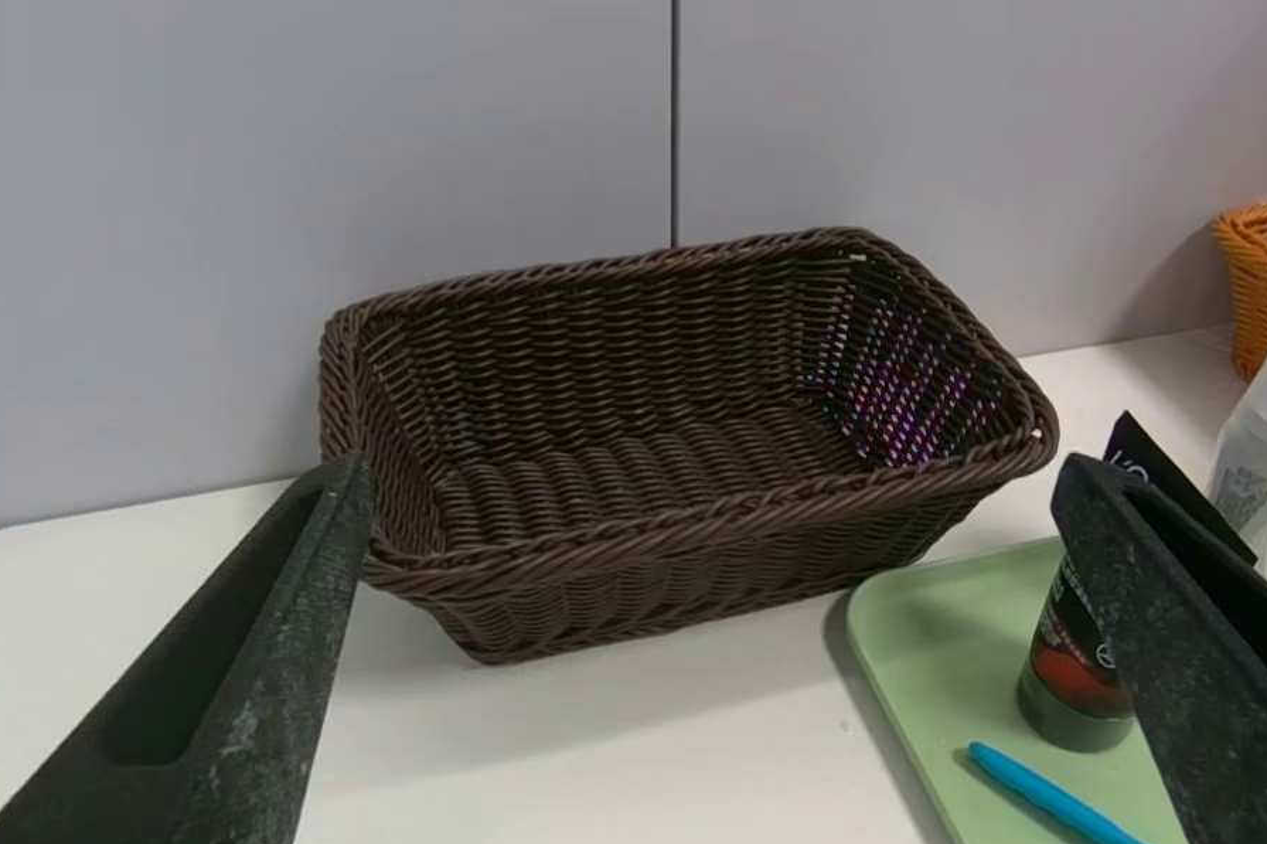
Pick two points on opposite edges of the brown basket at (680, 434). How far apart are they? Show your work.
Actual size ≈ 18.8 cm
Edge pixels: (654, 254), (723, 615)
Size in pixels = √((723 - 654)² + (615 - 254)²) = 368 px
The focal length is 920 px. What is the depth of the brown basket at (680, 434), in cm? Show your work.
Depth = focal length × actual size / size in pixels = 920 × 18.8 / 368 = 47.0 cm
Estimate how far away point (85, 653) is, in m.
0.428
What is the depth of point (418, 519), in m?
0.440
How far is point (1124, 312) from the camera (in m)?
0.580
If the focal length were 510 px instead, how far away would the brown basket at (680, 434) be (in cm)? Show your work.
Depth = focal length × actual size / size in pixels = 510 × 18.8 / 368 = 26.1 cm
